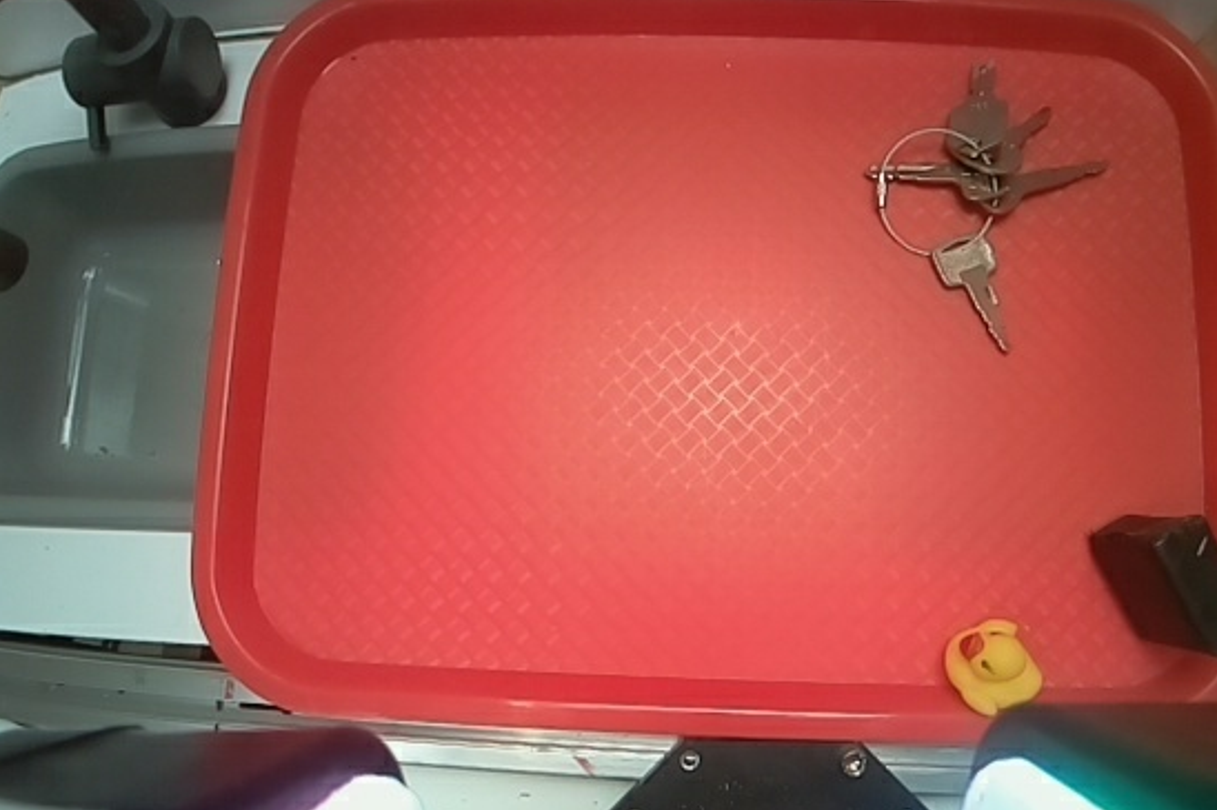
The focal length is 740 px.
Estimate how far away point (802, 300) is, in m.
0.294
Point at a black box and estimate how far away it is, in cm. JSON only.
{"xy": [1171, 578], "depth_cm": 24.0}
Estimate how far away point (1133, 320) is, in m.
0.290
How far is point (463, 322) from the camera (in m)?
0.296
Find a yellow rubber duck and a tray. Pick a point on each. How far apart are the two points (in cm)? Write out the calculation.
Yellow rubber duck: pixel (991, 664), depth ≈ 26.8 cm
Tray: pixel (229, 342), depth ≈ 28.5 cm
Offset in the image plane ≈ 32.1 cm
Depth offset = 28.5 − 26.8 = 1.7 cm
Distance = √(offset in the image plane² + depth offset²) = √(32.1² + 1.7²) = 32.1 cm
